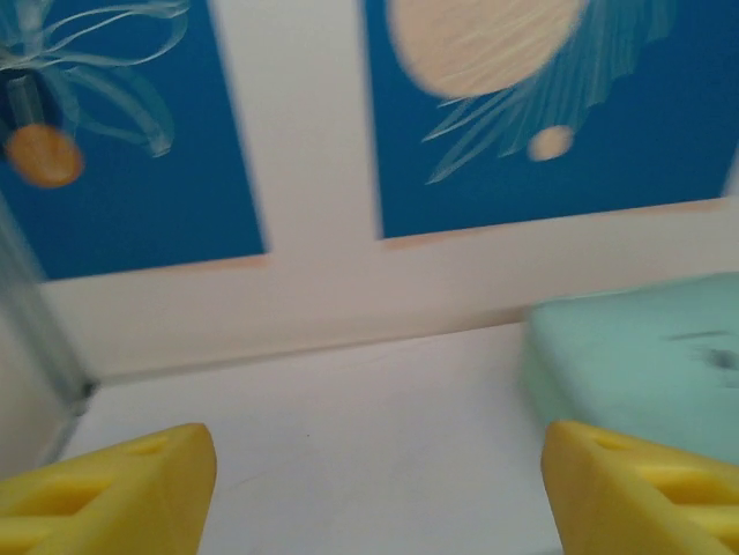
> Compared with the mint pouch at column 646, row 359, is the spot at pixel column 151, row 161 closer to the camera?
No
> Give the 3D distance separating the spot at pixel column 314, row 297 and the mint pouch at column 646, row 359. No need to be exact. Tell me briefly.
Close to 343 millimeters.
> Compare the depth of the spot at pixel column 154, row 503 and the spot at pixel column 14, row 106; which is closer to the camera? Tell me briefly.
Looks like the spot at pixel column 154, row 503.
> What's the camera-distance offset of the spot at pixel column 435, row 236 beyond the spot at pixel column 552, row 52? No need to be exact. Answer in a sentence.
The spot at pixel column 435, row 236 is farther by 90 millimeters.
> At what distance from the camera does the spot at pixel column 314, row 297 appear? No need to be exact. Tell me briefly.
I'd say 543 millimeters.
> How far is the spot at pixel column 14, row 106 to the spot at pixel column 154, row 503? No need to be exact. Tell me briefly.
roughly 479 millimeters
